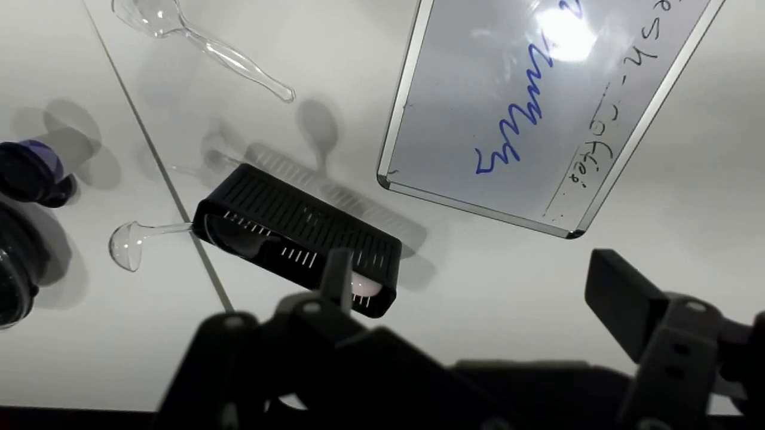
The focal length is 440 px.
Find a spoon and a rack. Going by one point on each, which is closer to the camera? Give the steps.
Spoon: at (238, 236), depth ≈ 48.0 cm
Rack: at (299, 212), depth ≈ 57.0 cm
Depths: 48.0 < 57.0
Closer: spoon
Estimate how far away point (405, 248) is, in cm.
64.4
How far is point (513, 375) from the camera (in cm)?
9.4
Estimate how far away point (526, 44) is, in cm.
47.4
